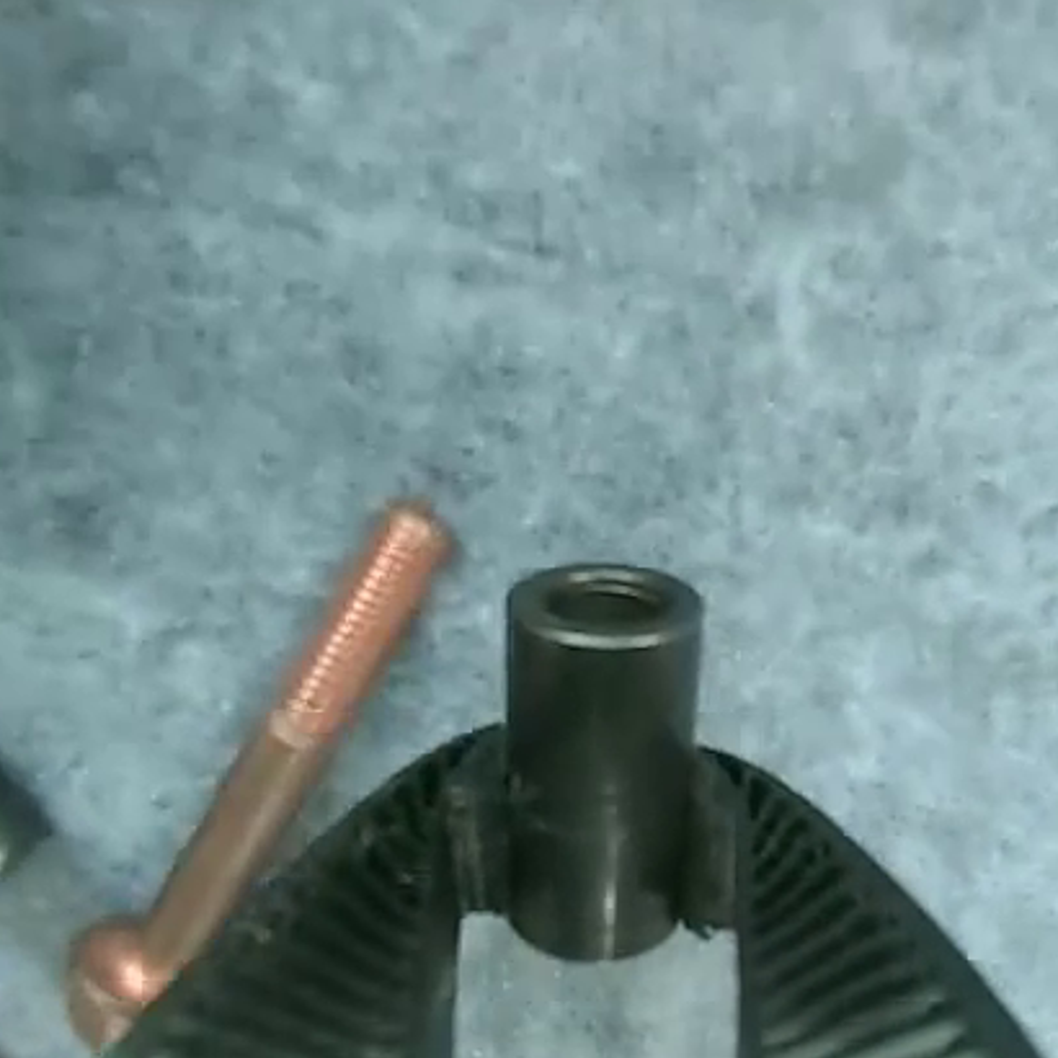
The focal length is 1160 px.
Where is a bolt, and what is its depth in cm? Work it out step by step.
Pixel: (125, 961)
Edges: (78, 1032), (442, 525)
Apparent size = √((442 - 78)² + (1032 - 525)²) = 624 px
Actual size ≈ 7.5 cm
Depth = focal length · actual size / apparent size = 1160 · 7.5 / 624 = 13.9 cm
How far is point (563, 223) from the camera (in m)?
0.130
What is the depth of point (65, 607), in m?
0.141
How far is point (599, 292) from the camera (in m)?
0.132
